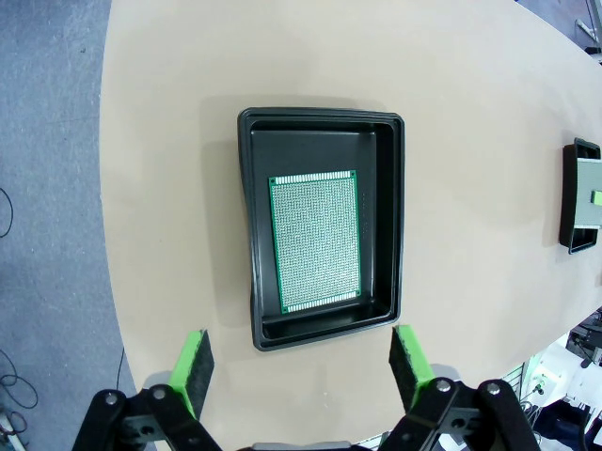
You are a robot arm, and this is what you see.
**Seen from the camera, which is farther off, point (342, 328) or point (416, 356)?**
point (342, 328)

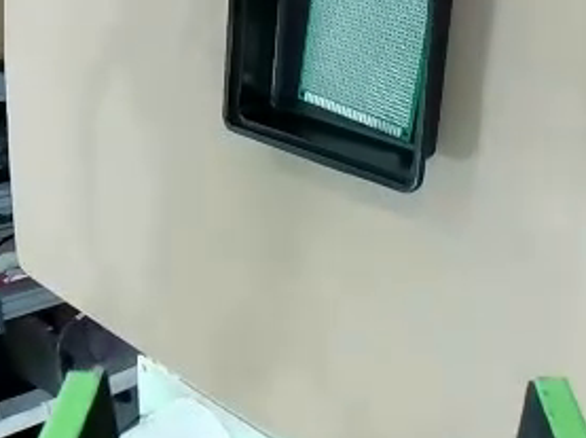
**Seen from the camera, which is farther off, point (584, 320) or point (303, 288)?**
point (303, 288)

